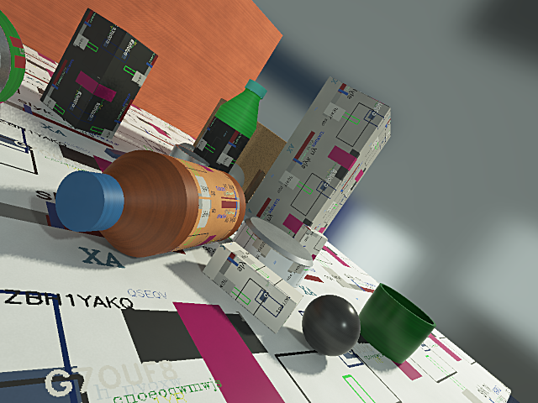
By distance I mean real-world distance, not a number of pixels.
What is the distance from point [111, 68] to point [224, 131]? 15.1 centimetres.
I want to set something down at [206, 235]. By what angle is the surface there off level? 81 degrees.
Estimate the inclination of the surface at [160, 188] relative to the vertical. 41 degrees.
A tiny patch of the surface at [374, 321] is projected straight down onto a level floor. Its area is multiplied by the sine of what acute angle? 4 degrees.
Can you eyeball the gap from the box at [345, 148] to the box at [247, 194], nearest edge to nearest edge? 1.2 centimetres.
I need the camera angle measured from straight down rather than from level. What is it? 82 degrees.
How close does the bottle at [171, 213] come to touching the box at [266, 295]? 0.9 centimetres.
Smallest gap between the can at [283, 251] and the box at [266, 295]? 4.1 centimetres.
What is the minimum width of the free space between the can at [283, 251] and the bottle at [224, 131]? 12.0 centimetres.
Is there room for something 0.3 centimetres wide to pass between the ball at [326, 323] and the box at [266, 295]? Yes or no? Yes.
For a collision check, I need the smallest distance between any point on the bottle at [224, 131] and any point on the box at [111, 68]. 10.0 centimetres.
